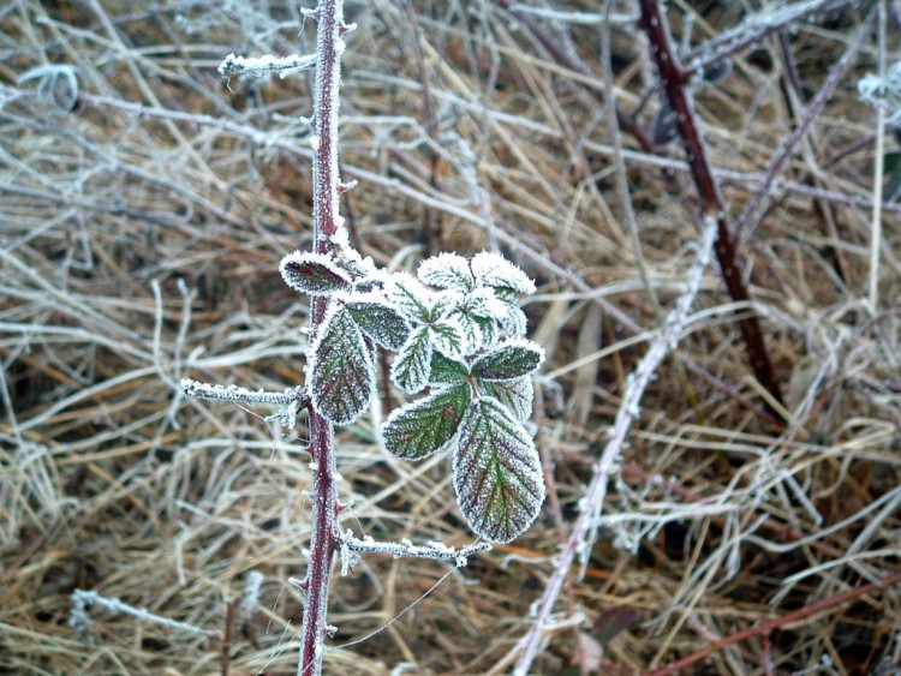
**Question:** For the log: distance between the leaf cluster at pixel (435,366) and pixel (499,434)? (Unit: cm) Number only.
**Answer:** 2.8

**Question:** Could you work out the distance between the small leaflet at pixel (496,472) and the frosted bare stem at pixel (242,394)? (Unit: cm) Number only.
**Answer:** 8.3

**Question:** Estimate depth: the small leaflet at pixel (496,472). (Unit: cm) Number only.
**Answer:** 38.0

**Question:** Along the viewing direction, how far away is the leaf cluster at pixel (435,366)? (Unit: cm) Number only.
**Answer:** 38.8

